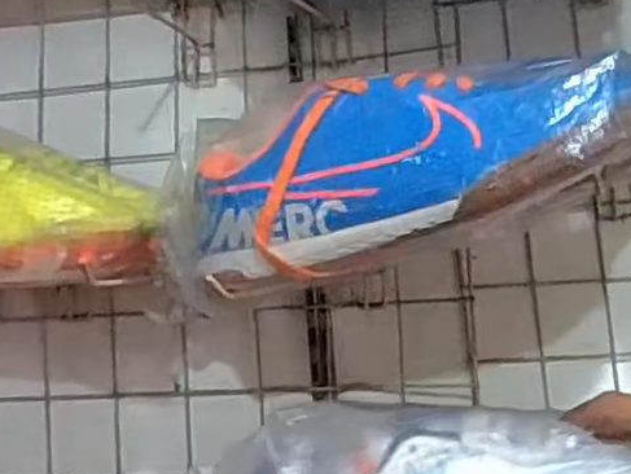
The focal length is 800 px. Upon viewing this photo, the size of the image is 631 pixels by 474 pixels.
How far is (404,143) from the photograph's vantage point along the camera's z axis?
14.91 inches

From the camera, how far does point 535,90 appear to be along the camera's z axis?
350mm

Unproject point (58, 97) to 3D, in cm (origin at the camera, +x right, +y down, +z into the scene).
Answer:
(-20.2, -11.1, 64.7)

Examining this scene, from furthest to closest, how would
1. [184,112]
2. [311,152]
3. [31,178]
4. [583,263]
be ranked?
[184,112]
[583,263]
[31,178]
[311,152]

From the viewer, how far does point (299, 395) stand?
0.60m

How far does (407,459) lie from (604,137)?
0.18m

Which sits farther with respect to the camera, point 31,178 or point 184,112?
point 184,112

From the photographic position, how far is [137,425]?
63.1 centimetres

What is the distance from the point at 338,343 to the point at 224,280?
7.32 inches

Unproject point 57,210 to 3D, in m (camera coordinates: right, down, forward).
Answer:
(-0.136, -0.015, 0.442)

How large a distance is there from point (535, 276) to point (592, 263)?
0.134 feet

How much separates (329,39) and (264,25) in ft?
0.17

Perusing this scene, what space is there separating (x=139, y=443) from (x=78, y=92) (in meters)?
0.27

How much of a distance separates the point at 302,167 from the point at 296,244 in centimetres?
3.8

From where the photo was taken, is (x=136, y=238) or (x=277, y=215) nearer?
(x=277, y=215)

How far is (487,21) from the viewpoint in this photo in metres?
0.56

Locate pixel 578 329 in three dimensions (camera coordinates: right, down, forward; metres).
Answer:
(0.185, 0.065, 0.554)

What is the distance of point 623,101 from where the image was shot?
1.078ft

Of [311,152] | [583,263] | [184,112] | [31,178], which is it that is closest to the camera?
[311,152]

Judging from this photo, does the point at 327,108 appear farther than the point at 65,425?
No

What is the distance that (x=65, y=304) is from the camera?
0.64m

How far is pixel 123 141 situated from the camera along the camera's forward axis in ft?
2.08

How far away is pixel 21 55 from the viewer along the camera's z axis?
655mm
